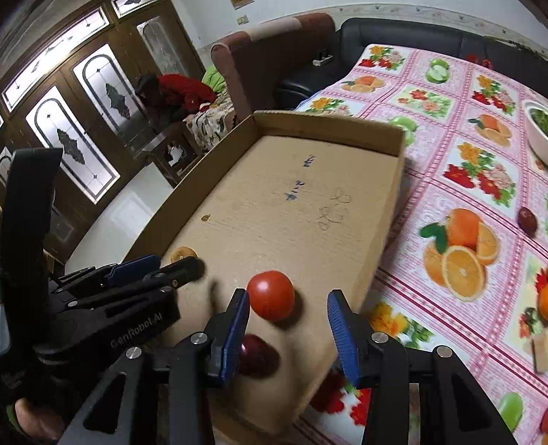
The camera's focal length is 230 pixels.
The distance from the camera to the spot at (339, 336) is 8.6 cm.
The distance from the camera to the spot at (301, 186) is 23.1 cm.
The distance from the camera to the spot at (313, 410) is 11.2 cm.
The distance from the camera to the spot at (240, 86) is 111.9 cm.
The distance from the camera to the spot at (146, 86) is 152.9 cm.
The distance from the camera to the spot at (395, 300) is 14.3 cm.
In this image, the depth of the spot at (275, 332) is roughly 15.1 cm.
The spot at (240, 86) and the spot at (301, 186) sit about 117.9 cm from each other.
